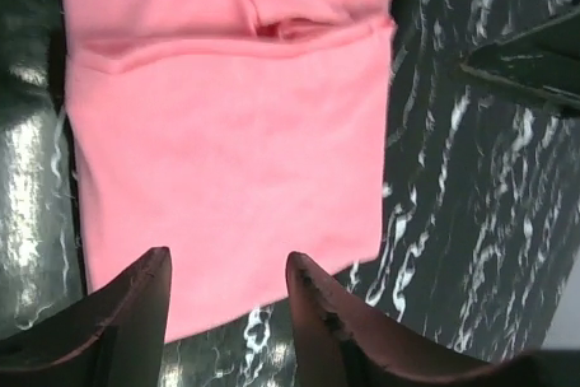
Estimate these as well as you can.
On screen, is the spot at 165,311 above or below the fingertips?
below
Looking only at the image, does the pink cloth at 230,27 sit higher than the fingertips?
yes
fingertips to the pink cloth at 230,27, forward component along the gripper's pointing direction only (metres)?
0.166 metres
